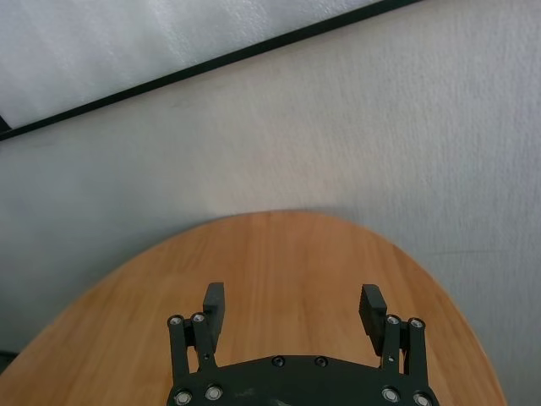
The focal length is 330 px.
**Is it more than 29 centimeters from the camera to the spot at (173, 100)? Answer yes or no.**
Yes.

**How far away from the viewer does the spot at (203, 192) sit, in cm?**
57.0

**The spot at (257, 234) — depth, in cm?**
51.2

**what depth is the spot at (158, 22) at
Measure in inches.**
15.1

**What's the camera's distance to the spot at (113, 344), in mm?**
431

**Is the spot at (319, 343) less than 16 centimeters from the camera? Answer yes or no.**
No.

